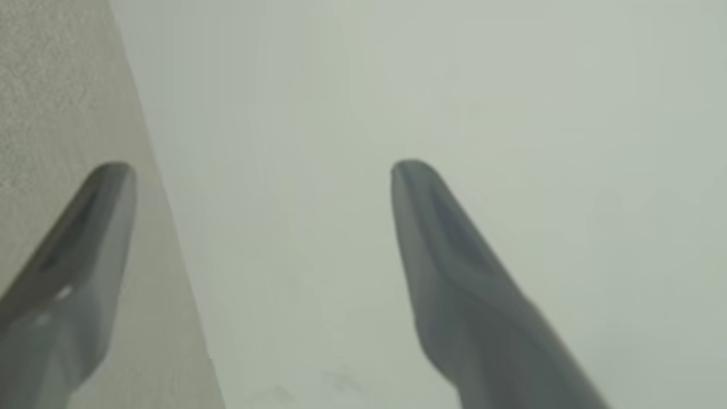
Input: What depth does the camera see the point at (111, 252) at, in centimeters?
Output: 9 cm
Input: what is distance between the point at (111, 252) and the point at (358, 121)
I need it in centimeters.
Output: 62 cm
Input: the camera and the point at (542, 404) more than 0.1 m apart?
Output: no
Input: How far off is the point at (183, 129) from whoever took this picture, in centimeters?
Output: 68 cm
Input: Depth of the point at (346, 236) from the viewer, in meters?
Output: 0.79 m
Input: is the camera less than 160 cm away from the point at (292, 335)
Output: yes
